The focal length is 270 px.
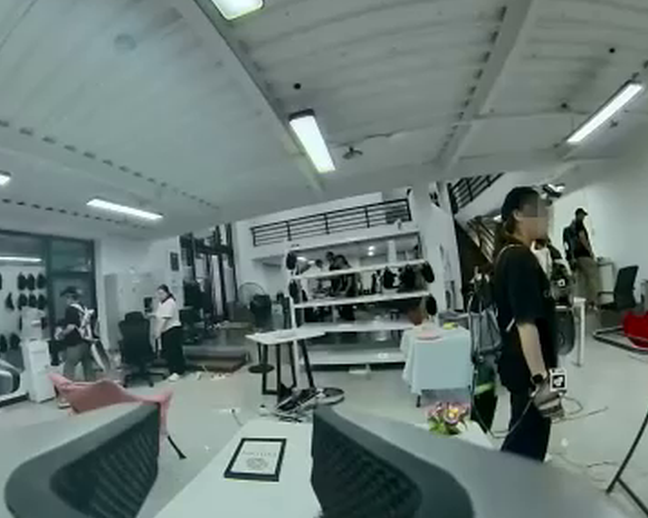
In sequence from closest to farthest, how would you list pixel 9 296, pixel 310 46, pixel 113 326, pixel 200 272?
pixel 310 46 → pixel 9 296 → pixel 113 326 → pixel 200 272

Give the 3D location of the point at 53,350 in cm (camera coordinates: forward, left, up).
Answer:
(269.4, 399.9, -140.3)

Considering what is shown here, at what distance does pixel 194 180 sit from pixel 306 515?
148.48 inches

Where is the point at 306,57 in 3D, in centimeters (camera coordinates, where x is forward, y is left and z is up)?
(178.5, 5.0, 147.0)

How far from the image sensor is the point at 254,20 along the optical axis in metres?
1.355

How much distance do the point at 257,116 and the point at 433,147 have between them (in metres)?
2.513

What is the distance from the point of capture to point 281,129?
2314 millimetres

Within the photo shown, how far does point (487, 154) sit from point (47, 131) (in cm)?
541.8

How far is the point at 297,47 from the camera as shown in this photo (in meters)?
1.679

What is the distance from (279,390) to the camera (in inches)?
109.96

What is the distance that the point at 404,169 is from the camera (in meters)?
4.318

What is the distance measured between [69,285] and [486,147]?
22.261ft

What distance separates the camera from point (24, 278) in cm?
248.4

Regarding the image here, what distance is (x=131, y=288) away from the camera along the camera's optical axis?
3.951 m

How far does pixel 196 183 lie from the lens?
11.465ft

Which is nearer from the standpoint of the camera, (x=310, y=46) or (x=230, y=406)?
(x=310, y=46)

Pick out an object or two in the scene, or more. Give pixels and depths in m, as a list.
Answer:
- table [243, 513]: 0.455 m
